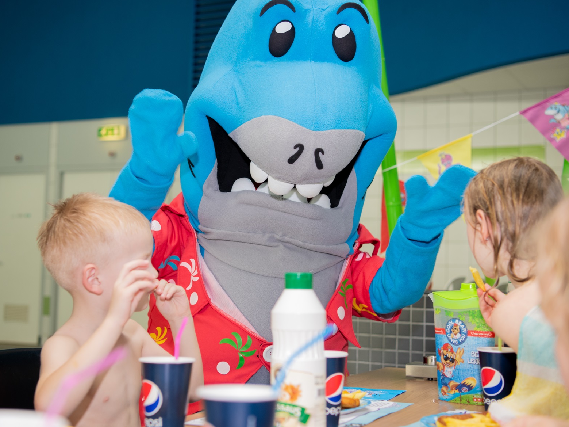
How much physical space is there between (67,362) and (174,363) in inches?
10.8

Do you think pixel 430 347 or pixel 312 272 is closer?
pixel 312 272

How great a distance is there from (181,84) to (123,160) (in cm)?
72

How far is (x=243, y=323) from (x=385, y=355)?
61cm

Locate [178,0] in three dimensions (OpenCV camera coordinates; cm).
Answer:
(-78, -157, 477)

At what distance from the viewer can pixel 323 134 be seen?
4.45 feet

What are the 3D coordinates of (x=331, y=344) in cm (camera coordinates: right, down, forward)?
(11, 30, 149)

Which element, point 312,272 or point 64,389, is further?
point 312,272

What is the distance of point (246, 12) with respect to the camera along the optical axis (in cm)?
149

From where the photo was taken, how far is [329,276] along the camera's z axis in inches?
59.2

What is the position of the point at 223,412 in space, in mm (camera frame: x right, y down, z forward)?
(-58, 186, 609)

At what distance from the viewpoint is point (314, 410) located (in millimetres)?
793

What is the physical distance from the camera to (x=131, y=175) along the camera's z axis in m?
1.39

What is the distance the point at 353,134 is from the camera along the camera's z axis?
1397 mm

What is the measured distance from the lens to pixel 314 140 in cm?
135

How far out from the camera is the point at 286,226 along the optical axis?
1444 millimetres

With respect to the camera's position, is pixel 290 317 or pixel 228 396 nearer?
pixel 228 396

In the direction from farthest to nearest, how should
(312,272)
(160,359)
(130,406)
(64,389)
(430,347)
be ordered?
(430,347) > (312,272) > (130,406) > (160,359) > (64,389)

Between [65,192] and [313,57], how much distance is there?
4.05 meters

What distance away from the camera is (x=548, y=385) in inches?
36.5

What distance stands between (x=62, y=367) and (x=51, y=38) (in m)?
4.75

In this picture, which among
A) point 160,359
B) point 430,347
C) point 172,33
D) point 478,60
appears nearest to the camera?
point 160,359

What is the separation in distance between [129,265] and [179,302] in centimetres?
24
